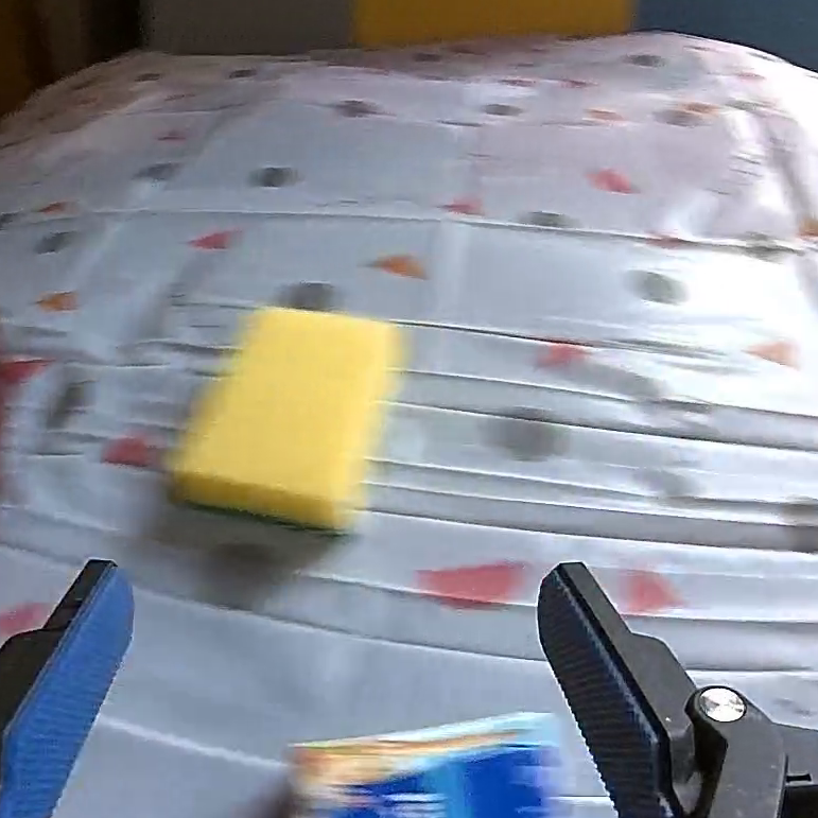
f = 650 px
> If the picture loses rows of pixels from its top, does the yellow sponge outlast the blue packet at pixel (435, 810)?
no
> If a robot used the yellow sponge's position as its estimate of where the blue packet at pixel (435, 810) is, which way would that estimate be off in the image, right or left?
left
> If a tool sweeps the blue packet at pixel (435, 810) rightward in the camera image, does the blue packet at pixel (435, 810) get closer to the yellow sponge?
no
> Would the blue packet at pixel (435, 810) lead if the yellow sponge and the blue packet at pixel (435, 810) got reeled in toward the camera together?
yes
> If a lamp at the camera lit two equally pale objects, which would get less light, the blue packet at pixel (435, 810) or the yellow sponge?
the yellow sponge
